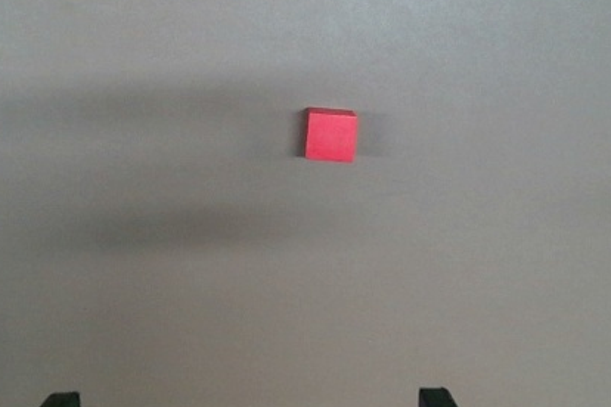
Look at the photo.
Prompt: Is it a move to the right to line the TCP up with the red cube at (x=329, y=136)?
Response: Yes.

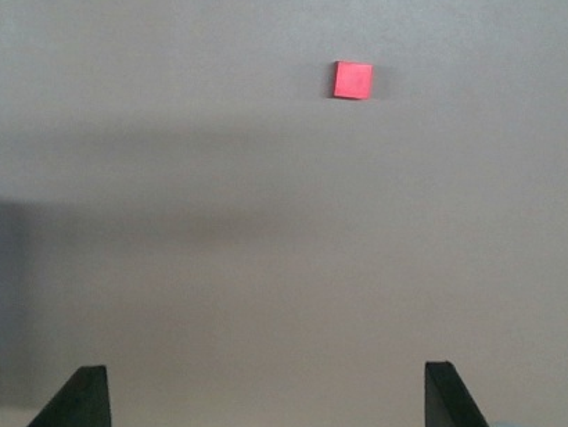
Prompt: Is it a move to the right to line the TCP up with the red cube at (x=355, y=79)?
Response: Yes.

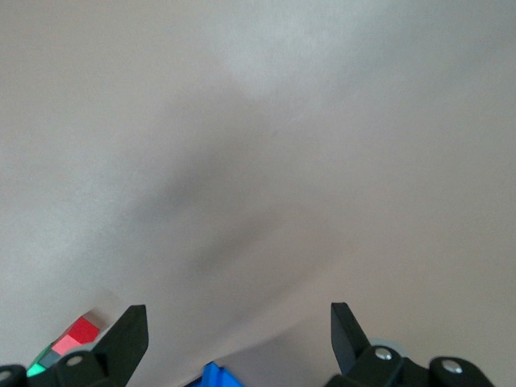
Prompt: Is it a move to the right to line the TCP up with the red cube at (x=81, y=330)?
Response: No.

